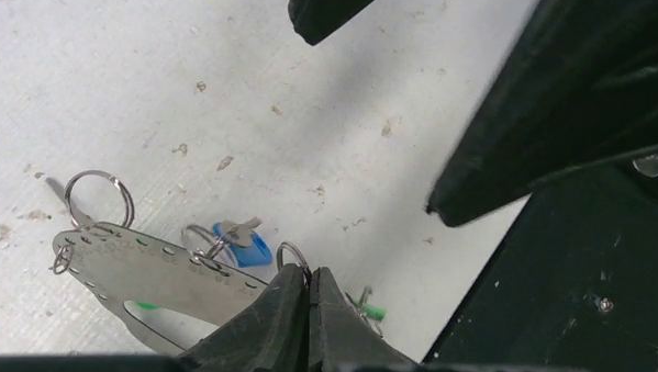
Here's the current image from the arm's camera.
range to the point at (14,14) - 0.250 meters
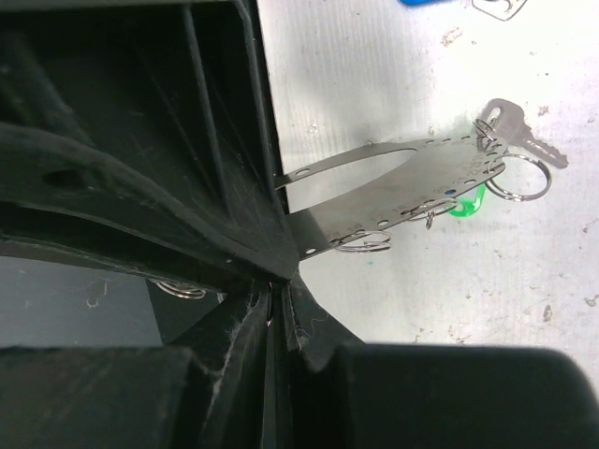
range to the point at (325,284) - 0.293 meters
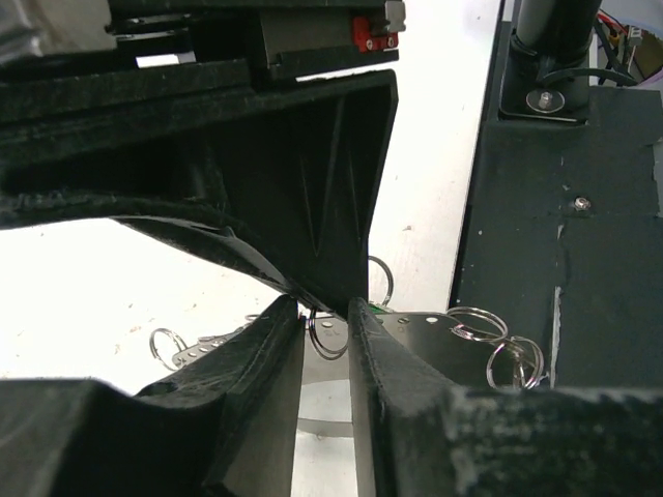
range to the point at (539,31) - 0.373 meters
